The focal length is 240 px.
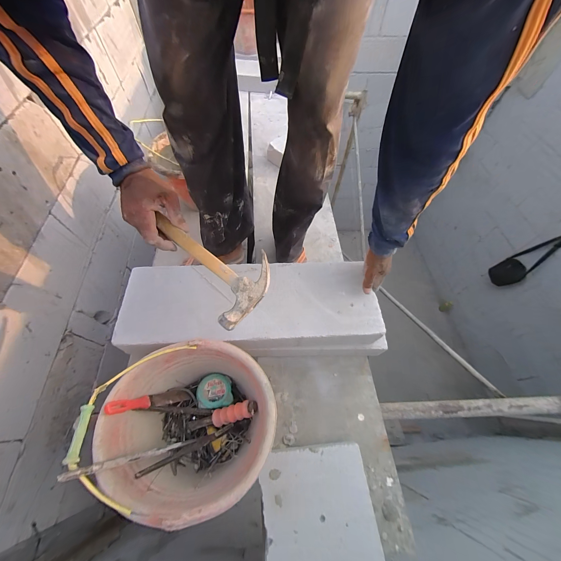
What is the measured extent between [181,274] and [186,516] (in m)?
0.449

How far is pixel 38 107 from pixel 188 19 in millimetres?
767

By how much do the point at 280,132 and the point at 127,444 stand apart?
4.749ft

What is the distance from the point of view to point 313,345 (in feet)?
1.868

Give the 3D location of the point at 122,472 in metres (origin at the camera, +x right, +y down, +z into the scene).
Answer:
(-0.255, 0.311, 0.384)

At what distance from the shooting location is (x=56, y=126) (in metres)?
0.802

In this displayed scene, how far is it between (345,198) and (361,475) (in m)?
1.680

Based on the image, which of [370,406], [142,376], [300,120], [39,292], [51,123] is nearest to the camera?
[300,120]

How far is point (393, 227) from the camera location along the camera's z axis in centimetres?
40.1

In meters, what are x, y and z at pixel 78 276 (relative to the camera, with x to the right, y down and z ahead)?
(-0.734, -0.016, 0.858)

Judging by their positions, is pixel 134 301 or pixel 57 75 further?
pixel 134 301

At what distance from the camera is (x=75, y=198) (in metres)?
0.865

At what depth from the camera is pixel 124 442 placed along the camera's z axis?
42.4 cm

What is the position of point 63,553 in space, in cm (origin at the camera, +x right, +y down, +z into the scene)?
(-64.8, 81.6, 70.7)

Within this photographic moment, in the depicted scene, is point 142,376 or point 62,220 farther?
point 62,220

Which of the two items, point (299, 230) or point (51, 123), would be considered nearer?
point (299, 230)

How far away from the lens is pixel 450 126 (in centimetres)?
22.2

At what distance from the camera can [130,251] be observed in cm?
118.8

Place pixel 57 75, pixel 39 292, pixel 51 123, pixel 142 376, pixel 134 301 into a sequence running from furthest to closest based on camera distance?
pixel 51 123, pixel 39 292, pixel 134 301, pixel 142 376, pixel 57 75

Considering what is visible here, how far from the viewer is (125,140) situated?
35.6cm

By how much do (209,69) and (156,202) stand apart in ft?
0.777

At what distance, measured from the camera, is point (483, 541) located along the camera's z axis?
62.2cm

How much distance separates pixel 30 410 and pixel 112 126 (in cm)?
79.0
